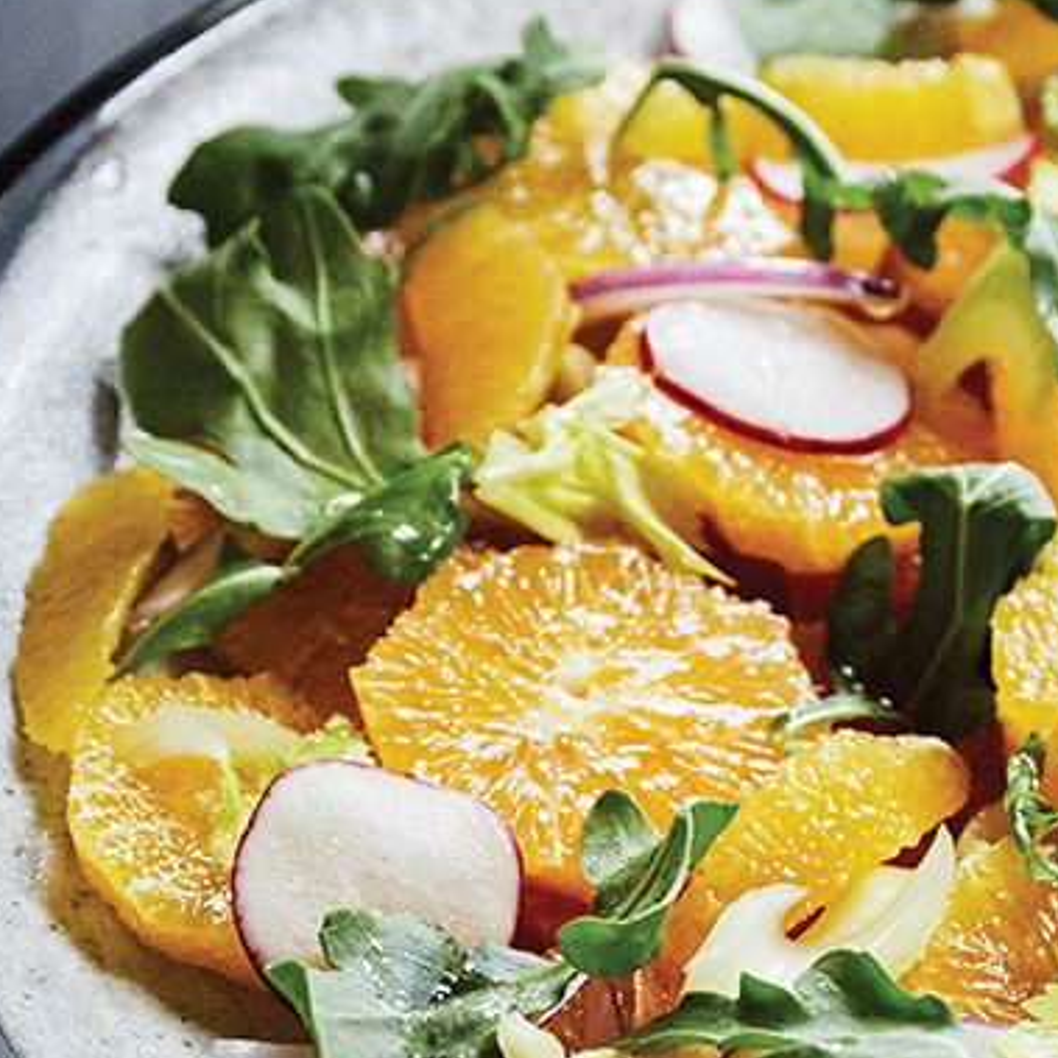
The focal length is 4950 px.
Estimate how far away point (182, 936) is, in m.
0.638
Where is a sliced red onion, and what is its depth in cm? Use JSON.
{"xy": [727, 283], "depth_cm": 72.5}
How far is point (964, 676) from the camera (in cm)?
67.7
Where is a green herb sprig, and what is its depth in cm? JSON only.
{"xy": [919, 224], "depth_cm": 71.9}
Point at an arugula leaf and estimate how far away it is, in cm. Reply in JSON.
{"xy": [936, 1045], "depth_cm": 59.9}
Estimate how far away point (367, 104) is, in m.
0.752
